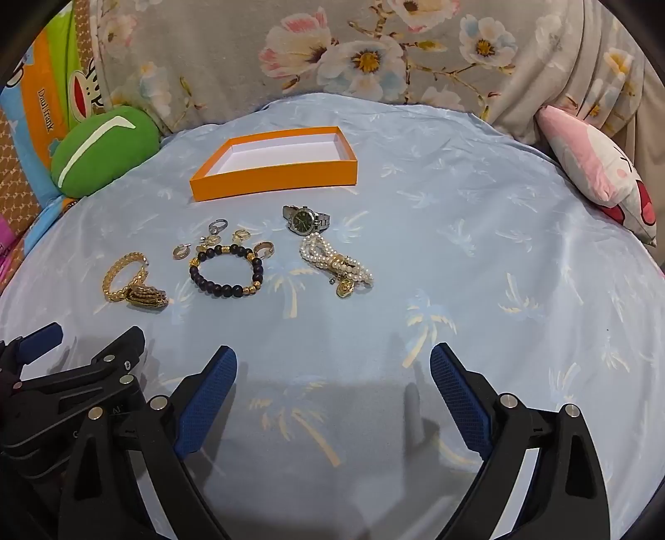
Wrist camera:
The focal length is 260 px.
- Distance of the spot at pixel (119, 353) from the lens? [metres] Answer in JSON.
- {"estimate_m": 0.096}
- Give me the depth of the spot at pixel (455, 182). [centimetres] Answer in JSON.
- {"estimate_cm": 30.8}
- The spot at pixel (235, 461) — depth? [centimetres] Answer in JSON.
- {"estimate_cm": 9.6}
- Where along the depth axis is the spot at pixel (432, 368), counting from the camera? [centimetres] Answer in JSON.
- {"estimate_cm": 11.1}
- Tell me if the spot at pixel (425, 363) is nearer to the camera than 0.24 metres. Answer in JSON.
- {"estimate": true}
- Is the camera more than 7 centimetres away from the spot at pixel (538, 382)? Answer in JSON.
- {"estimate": true}
